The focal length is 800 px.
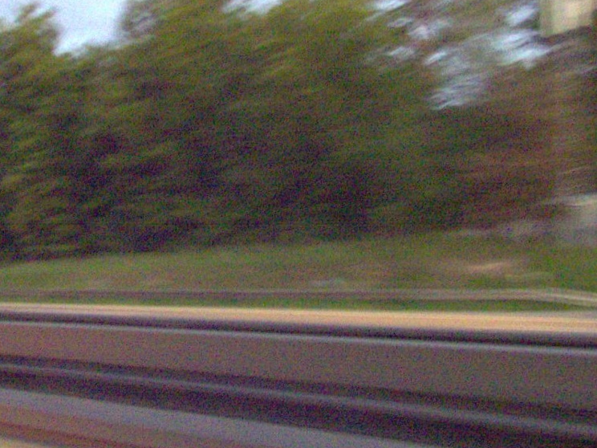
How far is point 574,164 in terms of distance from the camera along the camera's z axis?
3329 centimetres

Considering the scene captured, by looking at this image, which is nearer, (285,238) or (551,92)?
(551,92)

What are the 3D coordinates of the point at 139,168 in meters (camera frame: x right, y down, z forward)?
(-9.34, -3.22, 46.34)

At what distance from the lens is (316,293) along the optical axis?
33.1 meters

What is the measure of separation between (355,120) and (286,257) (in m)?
7.80

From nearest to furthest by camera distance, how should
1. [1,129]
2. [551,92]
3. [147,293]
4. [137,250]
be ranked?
1. [551,92]
2. [147,293]
3. [137,250]
4. [1,129]

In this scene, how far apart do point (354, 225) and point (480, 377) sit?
3896 cm

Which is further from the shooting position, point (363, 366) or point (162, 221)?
point (162, 221)

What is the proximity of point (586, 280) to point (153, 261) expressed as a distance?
20.3m

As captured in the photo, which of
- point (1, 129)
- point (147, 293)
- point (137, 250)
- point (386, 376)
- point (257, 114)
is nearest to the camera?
point (386, 376)

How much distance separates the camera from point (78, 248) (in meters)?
50.7

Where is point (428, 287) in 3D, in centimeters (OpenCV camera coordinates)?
(490, 242, 3291)

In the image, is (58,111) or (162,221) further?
(58,111)

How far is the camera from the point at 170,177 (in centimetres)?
4513

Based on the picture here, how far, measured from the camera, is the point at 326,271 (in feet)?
117

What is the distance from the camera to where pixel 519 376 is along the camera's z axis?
9.83 feet

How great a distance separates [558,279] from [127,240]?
25.2 meters

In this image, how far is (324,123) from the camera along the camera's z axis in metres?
43.8

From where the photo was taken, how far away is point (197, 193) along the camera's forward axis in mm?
47173

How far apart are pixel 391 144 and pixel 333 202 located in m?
6.12

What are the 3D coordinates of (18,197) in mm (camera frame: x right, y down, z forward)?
(-19361, -1867, 53310)

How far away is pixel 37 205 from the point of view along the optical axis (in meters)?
51.8

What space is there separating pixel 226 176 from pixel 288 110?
7305 mm
